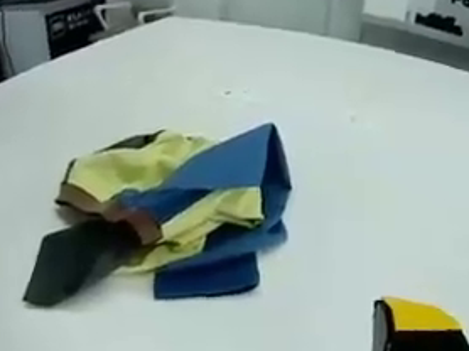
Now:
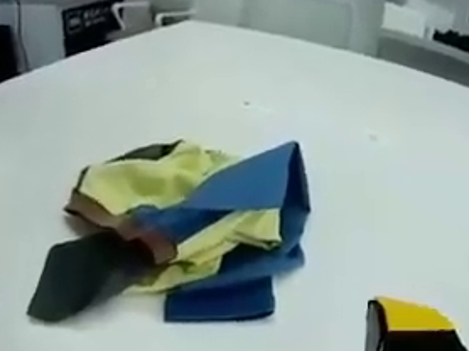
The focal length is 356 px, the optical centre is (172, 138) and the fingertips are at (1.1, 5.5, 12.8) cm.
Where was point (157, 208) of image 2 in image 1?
[140, 191]
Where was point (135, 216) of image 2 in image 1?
[120, 200]
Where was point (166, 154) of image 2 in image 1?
[148, 143]
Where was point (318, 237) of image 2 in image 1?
[300, 214]
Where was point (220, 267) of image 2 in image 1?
[204, 246]
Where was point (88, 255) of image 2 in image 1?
[78, 242]
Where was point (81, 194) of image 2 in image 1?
[70, 185]
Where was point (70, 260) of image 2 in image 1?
[62, 247]
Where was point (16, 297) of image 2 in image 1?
[12, 286]
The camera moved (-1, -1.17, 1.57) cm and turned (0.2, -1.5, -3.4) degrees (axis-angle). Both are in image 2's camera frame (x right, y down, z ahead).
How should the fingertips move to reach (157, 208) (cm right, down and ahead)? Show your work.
In image 1: (140, 191)
Lens distortion: small
Without the rotation = (140, 191) rotated by (-0.2, 1.5, 3.4) degrees = (146, 190)
Disparity in y = 190 - 208 = -18 px
Pixels from centre = 190 - 138 = 52 px
Depth = (focal length * move down - pixels from centre * move ahead) / disparity = (356 * (-1.17) - 52 * 1.57) / (-18) = (-416.52 - 81.64) / (-18) = -498.16 / (-18) = 27.7 cm
Right of the camera ≈ -1.1 cm
Down from the camera ≈ 5.6 cm
From the fingertips = (right, down, depth) - fingertips = (-1.1, 5.6, 27.7) - (1.1, 5.5, 12.8) = (-2.2, 0.1, 14.9) cm
Is that point where the fingertips would close? no
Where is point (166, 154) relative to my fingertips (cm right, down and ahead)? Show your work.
In image 1: (148, 143)
Lens distortion: small
Without the rotation = (148, 143) rotated by (-0.2, 1.5, 3.4) degrees = (157, 143)
Disparity in y = 143 - 154 = -11 px
Pixels from centre = 143 - 138 = 5 px
Depth = (focal length * move down - pixels from centre * move ahead) / disparity = (356 * (-1.17) - 5 * 1.57) / (-11) = (-416.52 - 7.85) / (-11) = -424.37 / (-11) = 38.6 cm
Right of the camera = (x - centre x) * depth / focal length = (166 - 172) * 38.6 / 356 = -0.7 cm
Down from the camera = (y - centre y) * depth / focal length = (154 - 138) * 38.6 / 356 = 1.7 cm
From the fingertips = (right, down, depth) - fingertips = (-0.7, 1.7, 38.6) - (1.1, 5.5, 12.8) = (-1.8, -3.8, 25.8) cm
Is that point where the fingertips would close? no
